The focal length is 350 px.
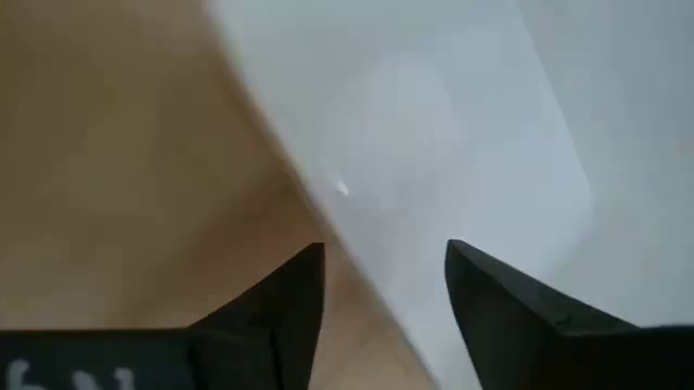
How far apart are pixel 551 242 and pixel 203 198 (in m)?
0.18

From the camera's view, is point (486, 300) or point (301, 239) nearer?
point (486, 300)

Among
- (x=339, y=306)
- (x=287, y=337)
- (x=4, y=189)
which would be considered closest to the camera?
(x=287, y=337)

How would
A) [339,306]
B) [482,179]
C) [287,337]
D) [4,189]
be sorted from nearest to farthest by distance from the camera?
[287,337]
[4,189]
[339,306]
[482,179]

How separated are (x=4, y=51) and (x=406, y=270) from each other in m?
0.16

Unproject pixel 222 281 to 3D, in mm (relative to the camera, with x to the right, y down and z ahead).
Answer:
(-47, 31, 130)

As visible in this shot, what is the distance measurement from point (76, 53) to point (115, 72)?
11 mm

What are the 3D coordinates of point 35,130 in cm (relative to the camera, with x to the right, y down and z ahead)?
(-9.8, -2.0, 10.8)

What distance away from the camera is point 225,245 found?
0.13 m

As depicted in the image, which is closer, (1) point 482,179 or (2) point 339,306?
(2) point 339,306

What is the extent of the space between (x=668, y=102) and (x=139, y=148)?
294mm

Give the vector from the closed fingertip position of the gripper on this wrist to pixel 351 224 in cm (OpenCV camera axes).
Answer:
(-1.0, -0.7, 3.9)

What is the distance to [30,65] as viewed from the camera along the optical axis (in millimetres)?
107

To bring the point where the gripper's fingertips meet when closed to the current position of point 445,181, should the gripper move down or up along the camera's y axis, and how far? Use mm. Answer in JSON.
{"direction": "up", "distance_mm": 26}

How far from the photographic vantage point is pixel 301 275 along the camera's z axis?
0.260 ft

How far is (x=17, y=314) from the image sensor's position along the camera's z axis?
0.11 metres

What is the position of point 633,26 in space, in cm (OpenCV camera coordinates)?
(16.7, -10.1, 20.5)

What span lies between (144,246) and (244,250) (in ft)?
0.11

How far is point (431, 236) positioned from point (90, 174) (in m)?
0.14

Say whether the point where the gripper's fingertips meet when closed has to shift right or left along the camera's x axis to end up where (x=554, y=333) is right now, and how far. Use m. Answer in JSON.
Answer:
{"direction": "right", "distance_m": 0.022}

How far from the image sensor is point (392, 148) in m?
0.15

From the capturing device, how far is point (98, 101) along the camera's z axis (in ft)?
0.37

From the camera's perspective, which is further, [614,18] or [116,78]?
[614,18]

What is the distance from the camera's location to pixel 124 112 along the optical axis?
11.6cm

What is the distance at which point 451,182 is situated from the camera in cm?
16.9

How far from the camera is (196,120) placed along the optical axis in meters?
0.12

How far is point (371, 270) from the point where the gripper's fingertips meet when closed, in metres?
0.04
